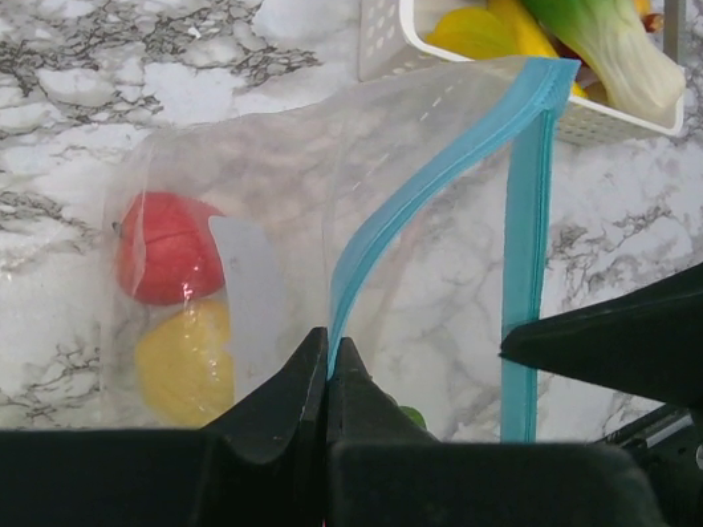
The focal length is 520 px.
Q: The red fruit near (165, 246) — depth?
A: 28.1 cm
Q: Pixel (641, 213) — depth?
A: 55.7 cm
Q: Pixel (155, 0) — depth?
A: 33.6 cm
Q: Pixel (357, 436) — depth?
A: 7.6 cm
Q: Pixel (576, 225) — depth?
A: 50.8 cm
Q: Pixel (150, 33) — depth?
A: 33.3 cm
